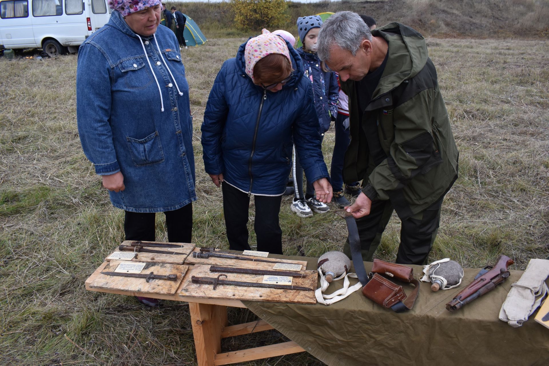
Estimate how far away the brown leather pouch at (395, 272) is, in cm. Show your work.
Edge pixels: (372, 266), (412, 276)
Physical size ≈ 21.3 cm
Size in the image = √((412 - 372)² + (276 - 266)²) = 41 px
Focal length ≈ 380 px
Distance = focal length · physical size / size in the image = 380 · 21.3 / 41 = 197.4 cm
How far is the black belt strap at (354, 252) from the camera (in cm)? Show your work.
Edge pixels: (343, 209), (367, 282)
Physical size ≈ 40.7 cm
Size in the image = √((367 - 343)² + (282 - 209)²) = 77 px
Distance = focal length · physical size / size in the image = 380 · 40.7 / 77 = 200.9 cm
